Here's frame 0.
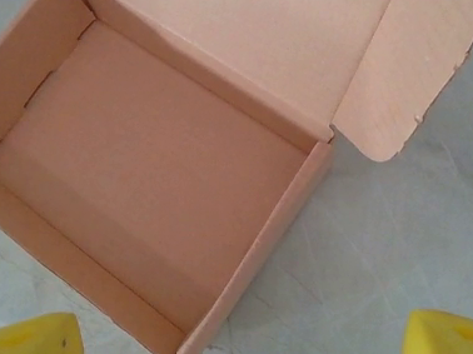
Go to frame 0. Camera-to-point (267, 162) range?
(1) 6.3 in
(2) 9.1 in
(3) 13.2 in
2
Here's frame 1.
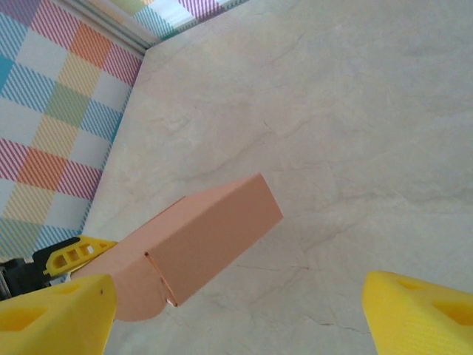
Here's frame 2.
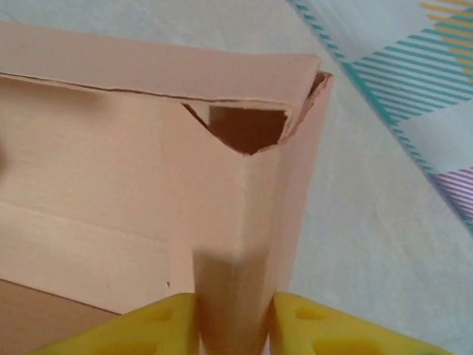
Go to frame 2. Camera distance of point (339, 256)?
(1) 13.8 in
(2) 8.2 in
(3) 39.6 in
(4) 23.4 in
1
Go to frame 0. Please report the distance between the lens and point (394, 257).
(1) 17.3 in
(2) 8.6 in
2
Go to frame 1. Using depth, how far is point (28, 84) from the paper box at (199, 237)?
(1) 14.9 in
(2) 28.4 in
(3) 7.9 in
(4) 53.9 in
2
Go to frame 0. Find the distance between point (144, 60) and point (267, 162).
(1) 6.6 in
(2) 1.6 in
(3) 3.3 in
3
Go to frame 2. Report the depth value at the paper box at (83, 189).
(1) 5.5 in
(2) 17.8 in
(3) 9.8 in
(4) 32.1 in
1
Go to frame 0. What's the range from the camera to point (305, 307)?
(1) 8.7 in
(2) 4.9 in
1
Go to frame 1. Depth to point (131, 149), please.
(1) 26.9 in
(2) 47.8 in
1
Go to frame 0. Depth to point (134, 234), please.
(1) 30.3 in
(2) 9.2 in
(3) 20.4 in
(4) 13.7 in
2
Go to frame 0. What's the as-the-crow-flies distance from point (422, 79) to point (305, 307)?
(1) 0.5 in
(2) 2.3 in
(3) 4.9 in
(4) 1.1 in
3
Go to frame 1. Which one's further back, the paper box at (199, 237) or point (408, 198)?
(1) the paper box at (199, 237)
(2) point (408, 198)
2
